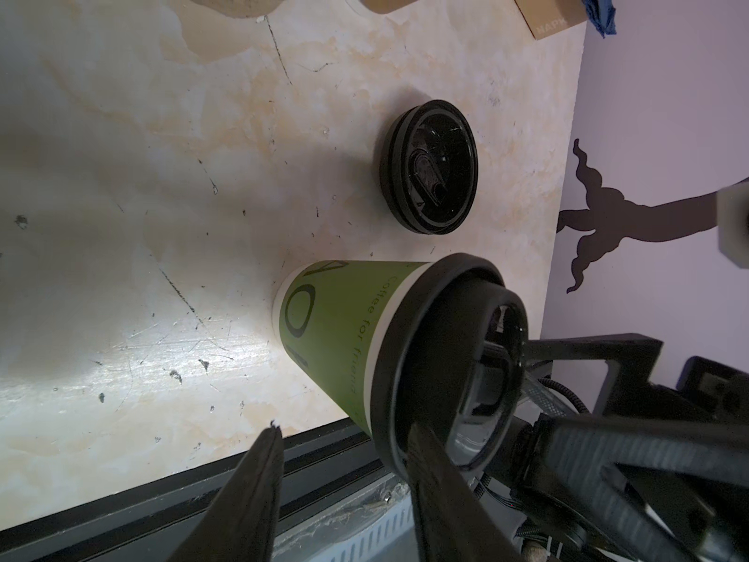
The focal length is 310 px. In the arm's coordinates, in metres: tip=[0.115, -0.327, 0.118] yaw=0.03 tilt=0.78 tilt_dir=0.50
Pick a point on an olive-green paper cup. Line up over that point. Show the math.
Olive-green paper cup: at (326, 331)
Where the gripper would land: (213, 344)
Gap right in the picture ≈ 0.029 m
Gap up in the picture ≈ 0.017 m
Picture right, in the arm's axes = (cos(yaw), sin(yaw)) = (cos(0.03), sin(0.03)) = (1.000, 0.030)
Picture up, in the arm's axes = (-sin(yaw), cos(yaw)) = (-0.030, 1.000)
Move = gap right × picture right + gap up × picture up = 0.029 × (1.000, 0.030) + 0.017 × (-0.030, 1.000) = (0.028, 0.018) m
New position = tip + move = (0.115, -0.327) + (0.028, 0.018) = (0.143, -0.309) m
Length of the move = √(0.028² + 0.018²) = 0.033 m
Lined up already (within 0.02 m)? 0.033 ≥ 0.02, so no
